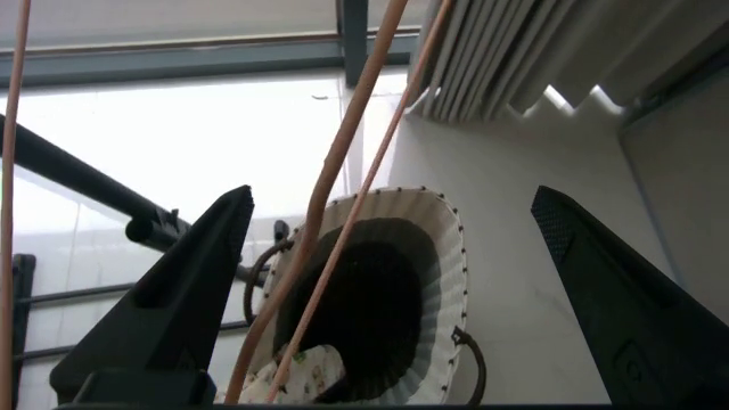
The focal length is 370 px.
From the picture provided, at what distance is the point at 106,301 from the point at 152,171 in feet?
1.275

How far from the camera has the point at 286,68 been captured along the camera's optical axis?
3.960ft

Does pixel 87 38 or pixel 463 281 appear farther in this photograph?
pixel 87 38

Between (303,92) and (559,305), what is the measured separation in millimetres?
1008

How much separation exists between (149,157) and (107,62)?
33.4 centimetres

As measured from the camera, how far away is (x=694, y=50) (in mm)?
1010

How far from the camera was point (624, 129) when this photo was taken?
1.182 m

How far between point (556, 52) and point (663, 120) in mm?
432

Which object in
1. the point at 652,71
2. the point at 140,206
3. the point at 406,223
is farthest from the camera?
the point at 652,71

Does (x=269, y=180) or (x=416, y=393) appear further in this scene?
(x=269, y=180)

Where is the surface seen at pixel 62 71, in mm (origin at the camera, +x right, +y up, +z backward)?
(-927, 419, -1124)

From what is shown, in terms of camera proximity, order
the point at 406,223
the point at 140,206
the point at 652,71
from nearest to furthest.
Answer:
the point at 140,206
the point at 406,223
the point at 652,71

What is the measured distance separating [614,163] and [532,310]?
0.557 metres

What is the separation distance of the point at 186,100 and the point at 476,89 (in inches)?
35.19

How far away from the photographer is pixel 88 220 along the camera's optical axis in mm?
1068

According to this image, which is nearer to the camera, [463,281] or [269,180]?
[463,281]

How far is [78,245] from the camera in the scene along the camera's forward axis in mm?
1050

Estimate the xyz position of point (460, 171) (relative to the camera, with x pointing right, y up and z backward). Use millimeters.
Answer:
(301, 109, -1139)

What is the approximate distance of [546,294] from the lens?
41.63 inches

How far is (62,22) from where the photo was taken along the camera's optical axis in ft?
3.441

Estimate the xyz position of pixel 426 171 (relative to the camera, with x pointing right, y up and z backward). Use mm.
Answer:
(196, 109, -1141)

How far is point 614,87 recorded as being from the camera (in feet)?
3.806

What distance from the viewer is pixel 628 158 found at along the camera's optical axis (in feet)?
3.862
